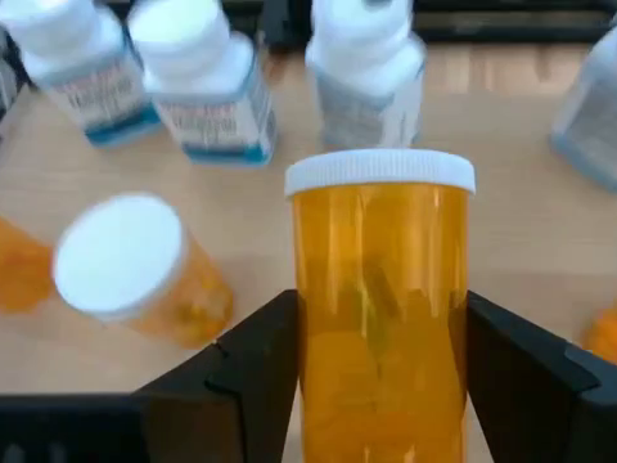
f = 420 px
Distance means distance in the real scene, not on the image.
The estimated distance from the point at 170,230 to the point at 190,241 is 1.0 centimetres.
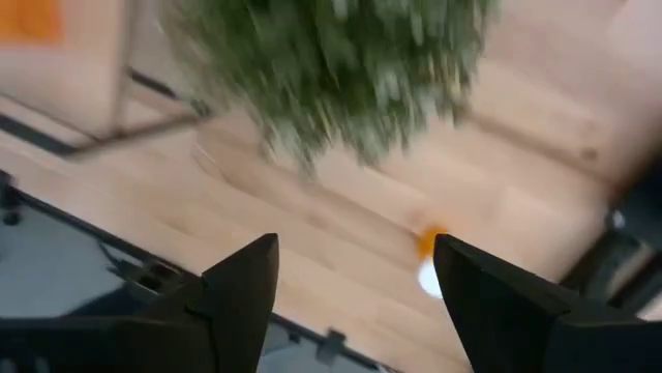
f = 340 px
The estimated distance from the point at 481,173 to the point at 114,145 is 41.4 centimetres.
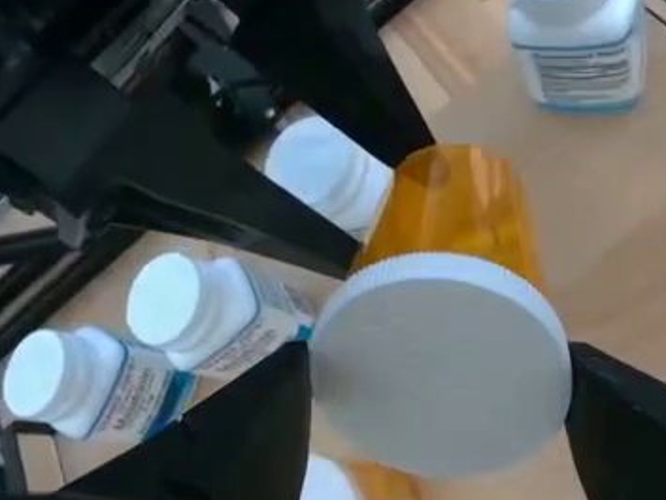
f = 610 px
The estimated distance from the point at 502,225 to the point at 187,155 is 6.6 centimetres.
